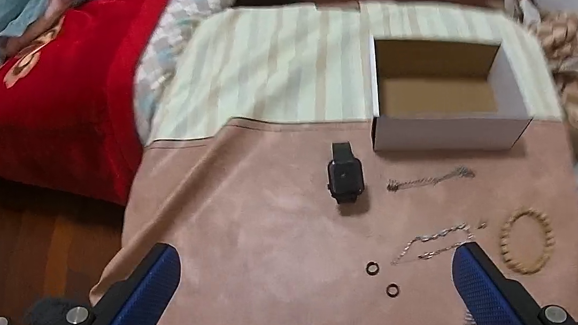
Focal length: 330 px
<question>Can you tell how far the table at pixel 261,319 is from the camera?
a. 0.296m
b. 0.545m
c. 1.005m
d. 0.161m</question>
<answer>a</answer>
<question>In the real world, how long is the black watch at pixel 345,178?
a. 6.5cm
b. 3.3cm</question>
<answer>a</answer>
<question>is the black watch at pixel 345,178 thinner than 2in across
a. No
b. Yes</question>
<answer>b</answer>
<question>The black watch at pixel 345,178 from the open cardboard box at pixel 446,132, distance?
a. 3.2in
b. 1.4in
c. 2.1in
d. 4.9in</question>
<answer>d</answer>
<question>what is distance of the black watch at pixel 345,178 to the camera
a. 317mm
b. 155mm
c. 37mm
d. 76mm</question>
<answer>a</answer>
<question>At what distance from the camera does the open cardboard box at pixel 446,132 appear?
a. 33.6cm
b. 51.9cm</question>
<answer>a</answer>
